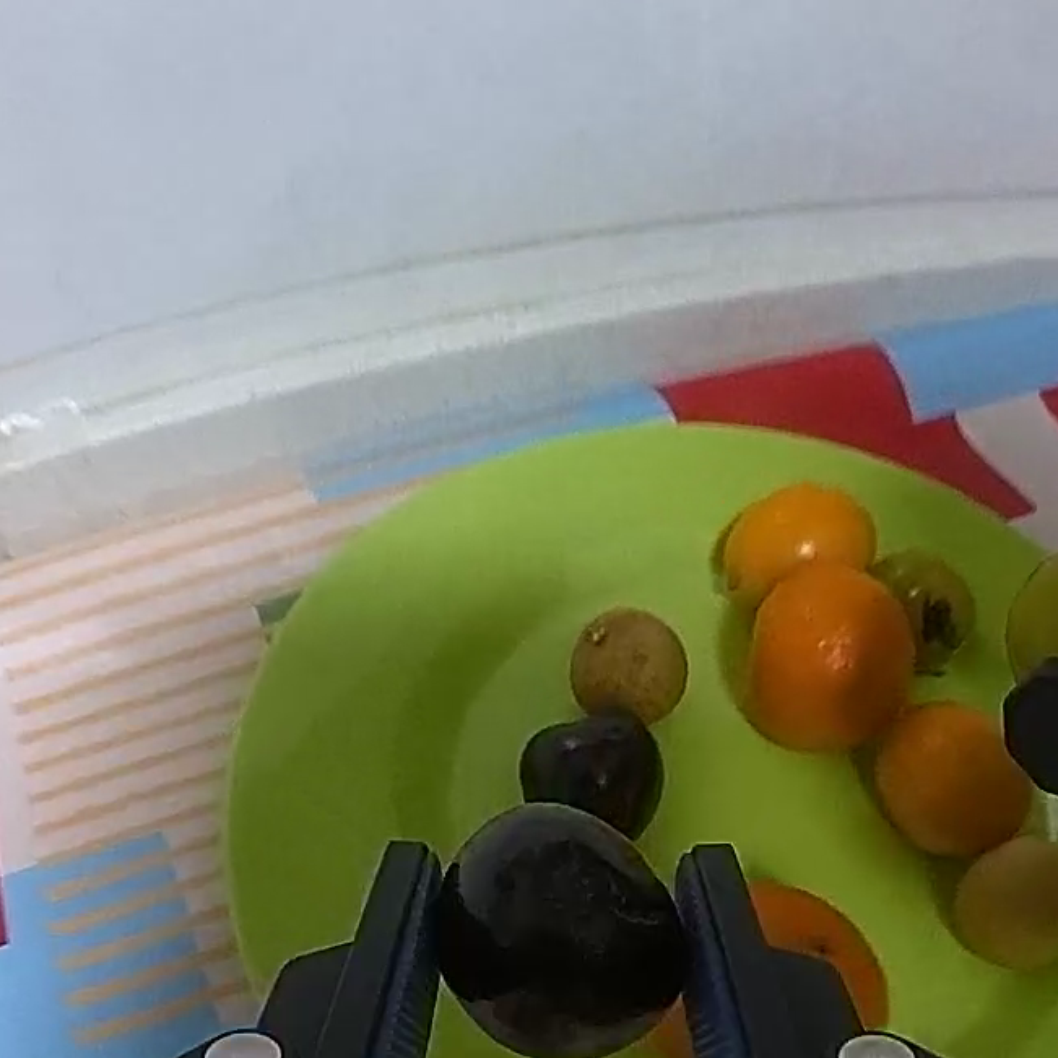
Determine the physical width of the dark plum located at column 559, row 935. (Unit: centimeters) The dark plum located at column 559, row 935: about 2.6 cm.
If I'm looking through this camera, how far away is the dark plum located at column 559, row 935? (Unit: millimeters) 97 mm from the camera.
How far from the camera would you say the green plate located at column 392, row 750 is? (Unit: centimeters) Roughly 20.4 cm from the viewpoint.
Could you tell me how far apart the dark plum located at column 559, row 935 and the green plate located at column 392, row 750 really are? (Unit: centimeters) roughly 11.3 cm
